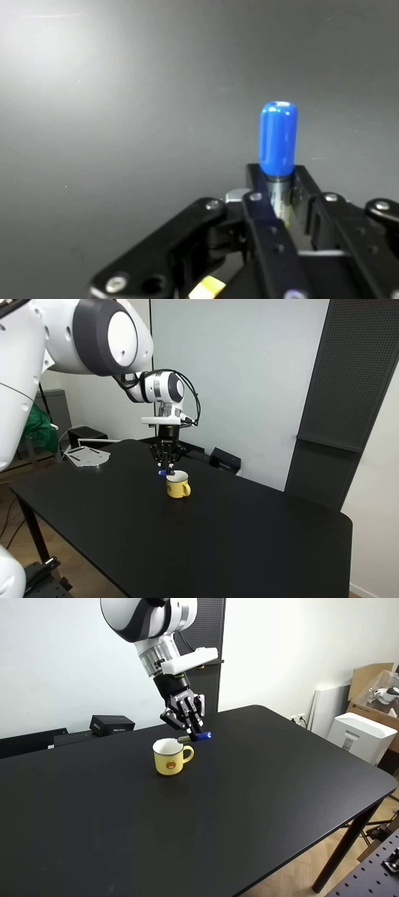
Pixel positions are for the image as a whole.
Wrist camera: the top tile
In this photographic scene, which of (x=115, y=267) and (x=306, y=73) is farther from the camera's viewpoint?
(x=306, y=73)

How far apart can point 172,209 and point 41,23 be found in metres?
0.290

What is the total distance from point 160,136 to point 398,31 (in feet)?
0.973

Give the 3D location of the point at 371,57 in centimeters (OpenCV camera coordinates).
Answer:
(19.4, -10.4, 33.1)

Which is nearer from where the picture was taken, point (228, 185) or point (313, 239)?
point (313, 239)

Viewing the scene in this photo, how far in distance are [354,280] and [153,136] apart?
29.2 cm

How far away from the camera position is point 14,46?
403 mm

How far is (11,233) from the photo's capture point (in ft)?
1.175

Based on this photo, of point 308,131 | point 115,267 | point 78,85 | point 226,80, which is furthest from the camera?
point 78,85

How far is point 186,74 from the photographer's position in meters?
0.360

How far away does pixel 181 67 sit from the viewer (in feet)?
1.191

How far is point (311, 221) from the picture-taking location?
0.134 m

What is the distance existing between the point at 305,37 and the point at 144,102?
202 millimetres

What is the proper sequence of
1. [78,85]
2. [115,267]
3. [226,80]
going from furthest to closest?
[78,85] > [226,80] > [115,267]

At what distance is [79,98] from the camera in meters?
0.375

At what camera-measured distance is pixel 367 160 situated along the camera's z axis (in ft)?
1.030

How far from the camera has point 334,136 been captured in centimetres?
32.3

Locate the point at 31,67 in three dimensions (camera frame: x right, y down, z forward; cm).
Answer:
(-20.6, -10.1, 39.3)

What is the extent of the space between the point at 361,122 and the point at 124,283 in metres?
0.315

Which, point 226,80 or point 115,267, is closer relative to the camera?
point 115,267

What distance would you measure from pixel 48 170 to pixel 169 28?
0.720 feet

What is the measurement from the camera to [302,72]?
0.340 meters

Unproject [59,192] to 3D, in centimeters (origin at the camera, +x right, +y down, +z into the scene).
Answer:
(-15.7, 4.9, 35.8)
